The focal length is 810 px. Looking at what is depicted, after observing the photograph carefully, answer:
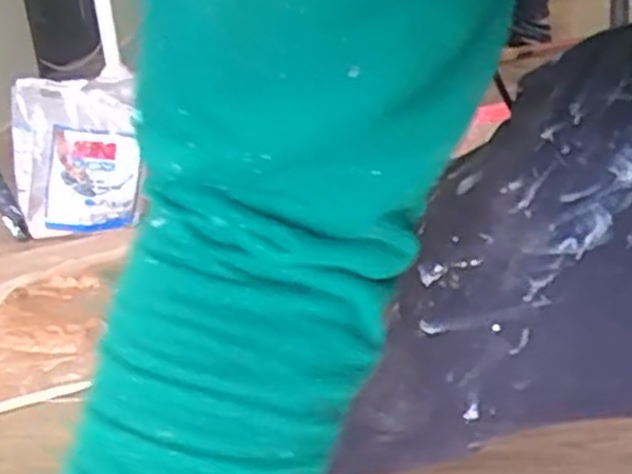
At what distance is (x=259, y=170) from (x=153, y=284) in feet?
0.198

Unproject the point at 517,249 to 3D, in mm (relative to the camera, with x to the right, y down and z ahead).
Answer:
(124, 8, 513)

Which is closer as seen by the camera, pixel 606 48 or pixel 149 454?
pixel 149 454

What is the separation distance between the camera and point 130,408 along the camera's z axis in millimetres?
272

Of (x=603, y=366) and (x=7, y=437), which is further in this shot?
(x=7, y=437)

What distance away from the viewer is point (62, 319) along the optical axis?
87.5 centimetres

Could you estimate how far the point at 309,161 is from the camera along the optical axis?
0.869 ft

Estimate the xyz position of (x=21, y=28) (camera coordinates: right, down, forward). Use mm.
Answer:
(-757, -534, 2078)

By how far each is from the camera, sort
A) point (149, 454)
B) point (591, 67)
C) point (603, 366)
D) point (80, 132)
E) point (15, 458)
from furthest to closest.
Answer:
point (80, 132)
point (15, 458)
point (591, 67)
point (603, 366)
point (149, 454)

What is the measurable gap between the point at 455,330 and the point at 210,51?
1.043ft

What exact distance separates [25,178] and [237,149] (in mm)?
1000

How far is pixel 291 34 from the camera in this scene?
0.241 meters

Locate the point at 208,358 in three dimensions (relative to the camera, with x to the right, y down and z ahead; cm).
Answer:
(-3.7, 4.2, 27.5)

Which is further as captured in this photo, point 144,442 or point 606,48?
point 606,48

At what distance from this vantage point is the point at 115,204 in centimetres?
118.4

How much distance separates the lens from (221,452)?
10.63 inches

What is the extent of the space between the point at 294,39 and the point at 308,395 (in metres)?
0.125

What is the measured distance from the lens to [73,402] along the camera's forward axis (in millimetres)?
746

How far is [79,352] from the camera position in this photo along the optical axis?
2.708ft

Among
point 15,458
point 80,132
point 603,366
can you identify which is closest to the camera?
point 603,366

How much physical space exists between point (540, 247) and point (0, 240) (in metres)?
0.924

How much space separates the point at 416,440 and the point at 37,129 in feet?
2.736

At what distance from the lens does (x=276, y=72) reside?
0.250 meters
